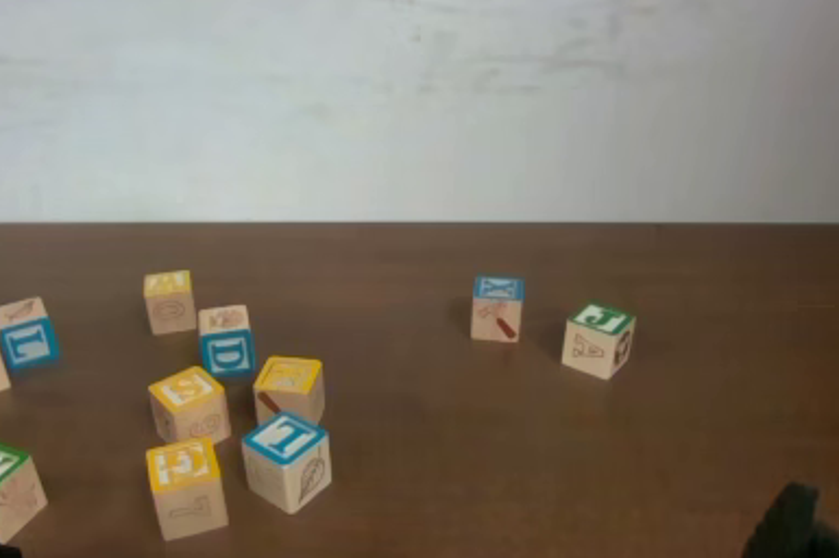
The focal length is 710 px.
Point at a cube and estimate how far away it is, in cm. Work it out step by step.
Pixel: (286, 447)
Edge pixels: (252, 489), (324, 429)
Size in pixels = sqrt((324 - 252)^2 + (489 - 429)^2) = 94 px
Physical size ≈ 4.6 cm
Depth = focal length * physical size / size in pixels = 710 * 4.6 / 94 = 34.7 cm
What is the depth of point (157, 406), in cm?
36.6
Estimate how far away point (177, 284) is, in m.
0.47
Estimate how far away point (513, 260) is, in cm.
55.6
